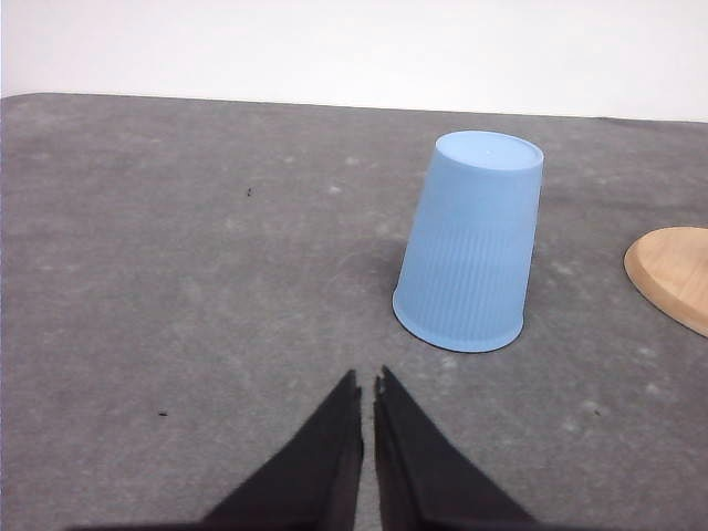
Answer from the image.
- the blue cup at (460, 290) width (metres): 0.07
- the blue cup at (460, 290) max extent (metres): 0.13
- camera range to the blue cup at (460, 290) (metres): 0.28
